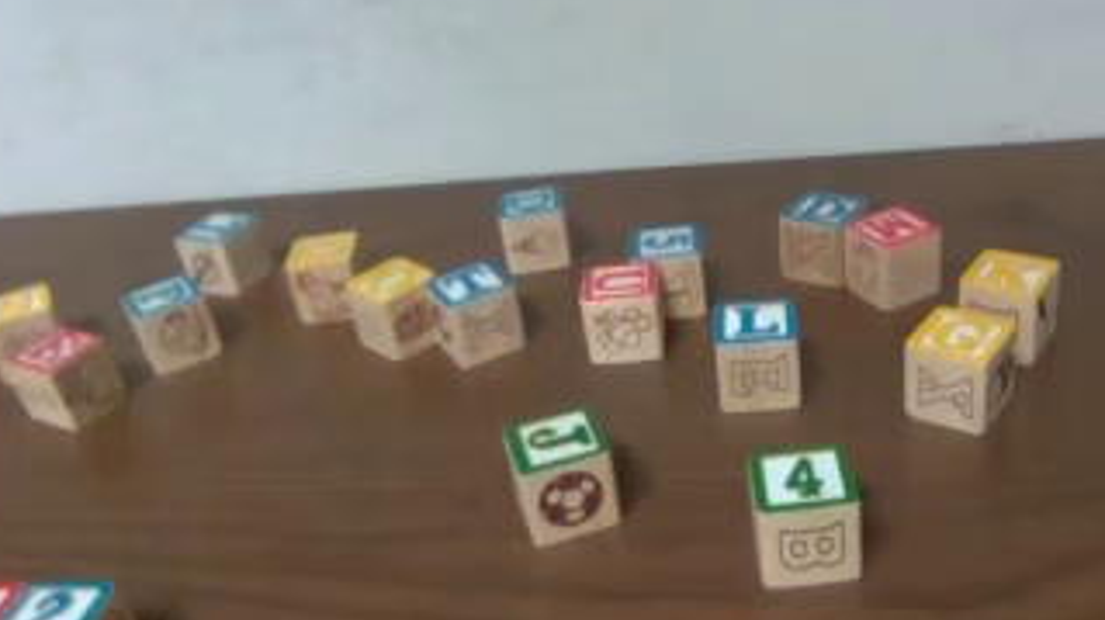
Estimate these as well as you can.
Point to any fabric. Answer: I'd need a view that shows the fabric, and this one doesn't.
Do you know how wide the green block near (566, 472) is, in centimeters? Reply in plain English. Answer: Edge to edge, the green block near (566, 472) spans 3.3 centimeters.
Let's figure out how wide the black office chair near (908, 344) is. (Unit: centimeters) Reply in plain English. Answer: This photo doesn't show any black office chair.
